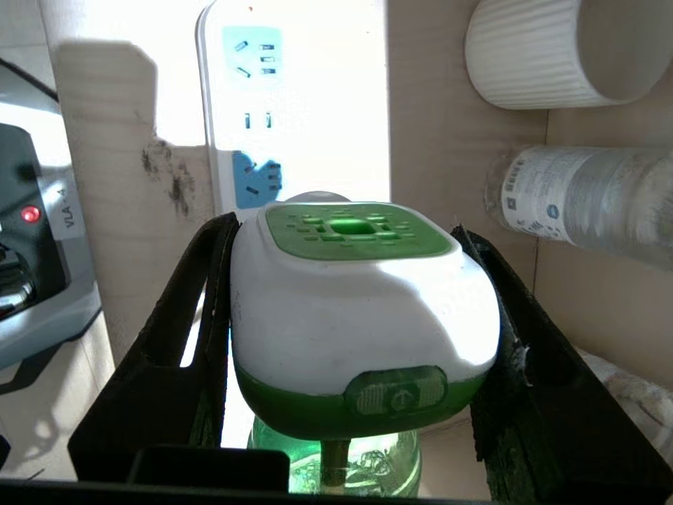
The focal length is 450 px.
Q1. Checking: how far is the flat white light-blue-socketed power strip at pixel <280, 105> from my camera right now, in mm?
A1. It's about 261 millimetres away.

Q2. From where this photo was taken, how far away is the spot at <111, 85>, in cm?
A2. Roughly 25.1 centimetres from the viewpoint.

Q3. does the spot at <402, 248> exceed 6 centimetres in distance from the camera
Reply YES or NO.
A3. YES

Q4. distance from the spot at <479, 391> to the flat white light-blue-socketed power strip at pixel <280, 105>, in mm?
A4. I get 210 millimetres.

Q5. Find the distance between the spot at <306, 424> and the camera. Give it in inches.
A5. Depth: 3.0 inches.

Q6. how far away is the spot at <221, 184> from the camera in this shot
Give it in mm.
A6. 259 millimetres from the camera.

